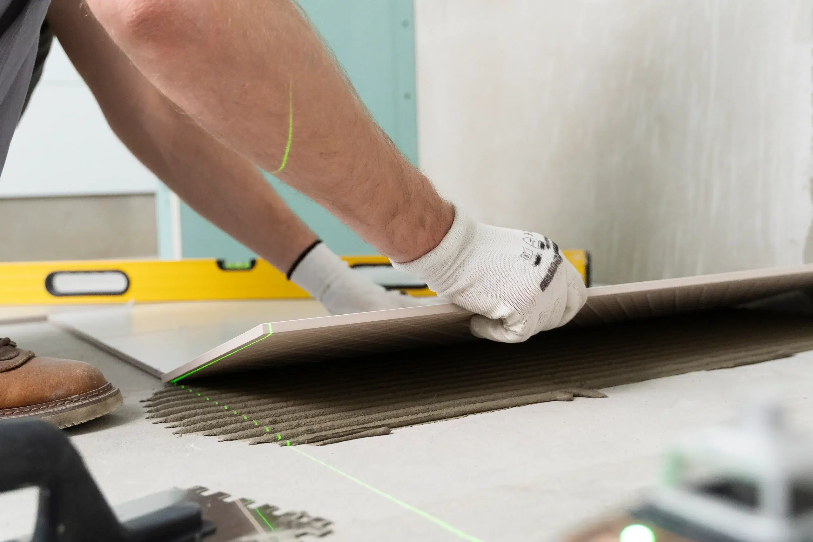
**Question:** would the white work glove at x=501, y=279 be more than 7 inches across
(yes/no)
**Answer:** no

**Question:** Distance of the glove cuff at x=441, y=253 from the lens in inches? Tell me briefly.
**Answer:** About 33.5 inches from the camera.

